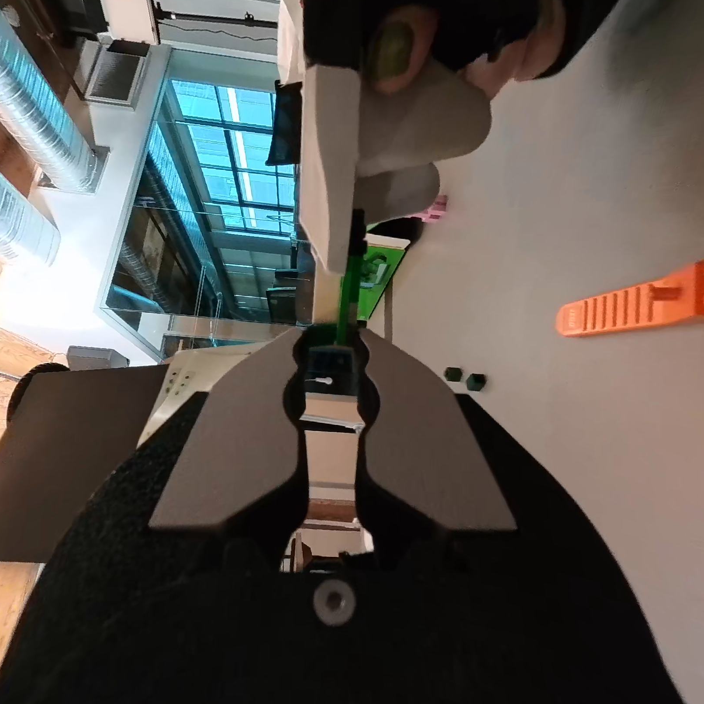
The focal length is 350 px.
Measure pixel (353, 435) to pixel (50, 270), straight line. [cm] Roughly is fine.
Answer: 315 centimetres
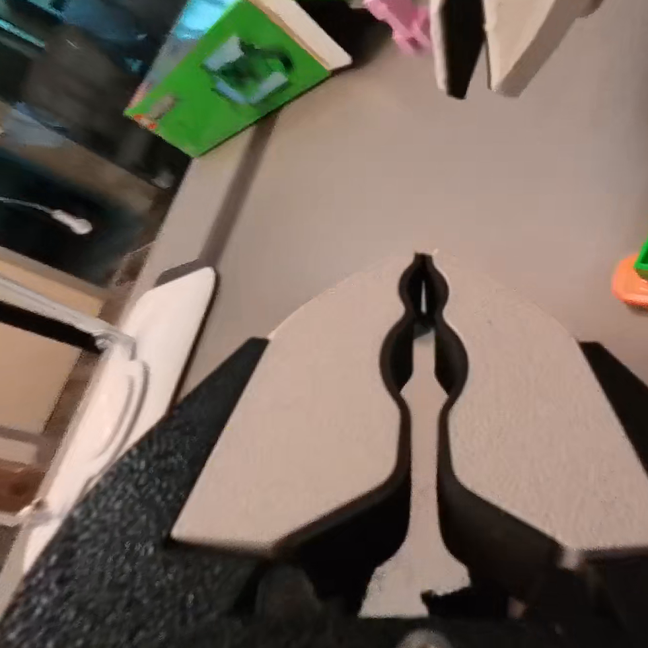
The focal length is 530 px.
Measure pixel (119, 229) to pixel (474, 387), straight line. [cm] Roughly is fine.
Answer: 426 centimetres
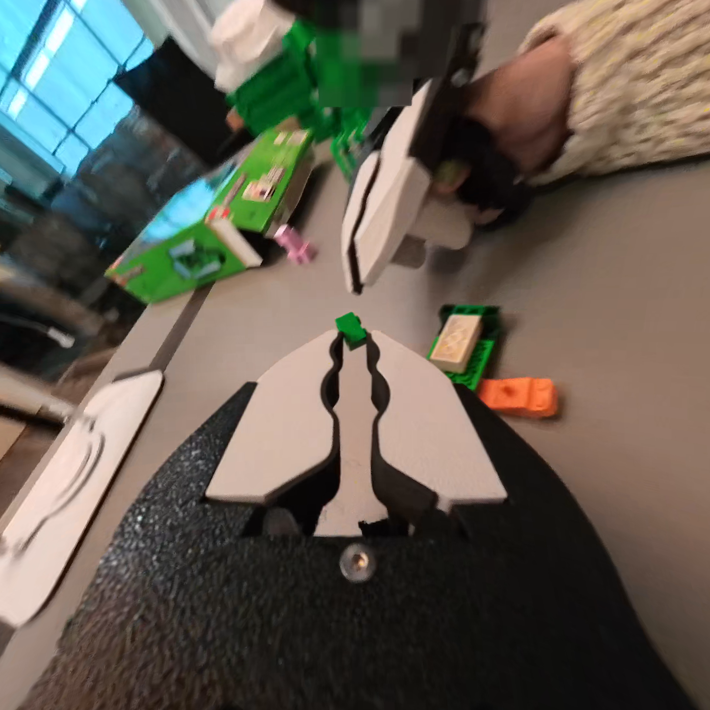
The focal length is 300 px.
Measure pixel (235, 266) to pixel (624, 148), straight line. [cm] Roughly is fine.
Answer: 38 centimetres
